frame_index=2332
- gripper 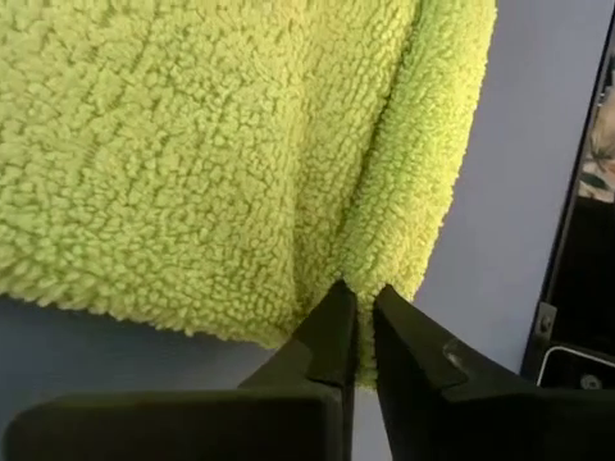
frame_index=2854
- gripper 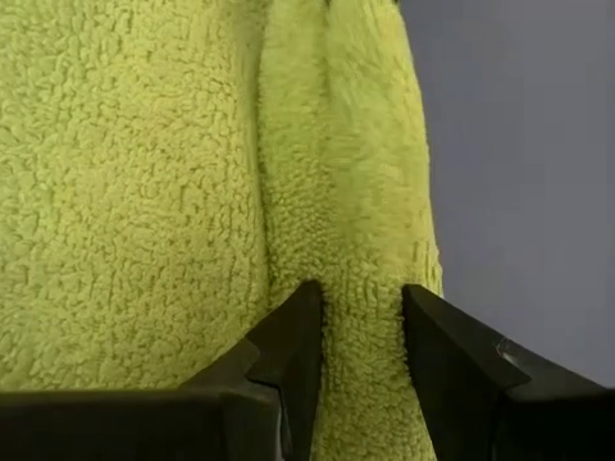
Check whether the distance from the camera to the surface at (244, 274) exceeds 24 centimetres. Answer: No.
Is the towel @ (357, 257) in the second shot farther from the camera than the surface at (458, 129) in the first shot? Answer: No.
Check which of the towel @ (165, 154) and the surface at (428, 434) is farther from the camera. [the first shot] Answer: The towel @ (165, 154).
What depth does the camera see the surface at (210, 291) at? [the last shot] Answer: 10.1 centimetres.
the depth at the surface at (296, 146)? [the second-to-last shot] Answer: 10.7 centimetres.
